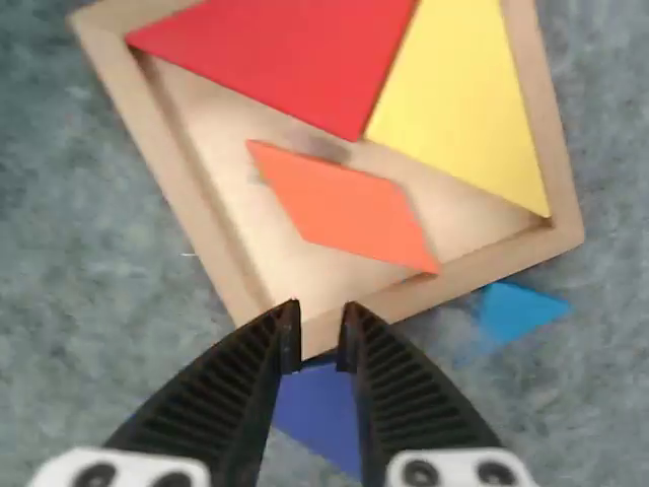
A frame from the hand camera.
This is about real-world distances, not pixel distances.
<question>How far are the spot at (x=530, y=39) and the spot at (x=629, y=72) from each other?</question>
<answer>Estimated: 1.7 inches.</answer>
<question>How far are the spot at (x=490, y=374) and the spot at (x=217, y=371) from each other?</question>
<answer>Estimated: 5.0 inches.</answer>
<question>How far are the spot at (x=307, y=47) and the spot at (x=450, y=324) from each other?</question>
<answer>Estimated: 4.3 inches.</answer>
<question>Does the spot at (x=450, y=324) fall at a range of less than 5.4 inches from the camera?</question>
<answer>No.</answer>
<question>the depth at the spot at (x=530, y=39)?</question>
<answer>About 5.4 inches from the camera.</answer>
